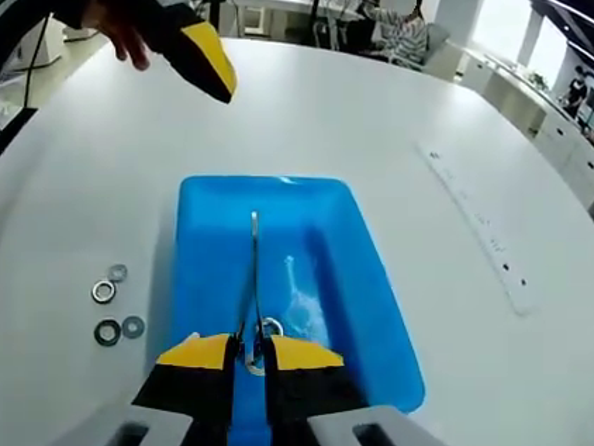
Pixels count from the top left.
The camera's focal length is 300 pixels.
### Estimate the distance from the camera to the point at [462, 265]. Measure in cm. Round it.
Around 27 cm

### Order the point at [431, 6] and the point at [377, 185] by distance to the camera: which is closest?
The point at [377, 185]

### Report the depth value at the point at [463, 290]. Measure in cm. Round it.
Around 25 cm

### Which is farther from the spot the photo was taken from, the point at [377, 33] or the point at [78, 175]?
The point at [377, 33]

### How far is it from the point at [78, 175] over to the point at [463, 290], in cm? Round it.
Around 39 cm

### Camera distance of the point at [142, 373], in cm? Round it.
Around 15 cm

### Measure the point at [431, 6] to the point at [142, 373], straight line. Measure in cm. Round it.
Around 443 cm

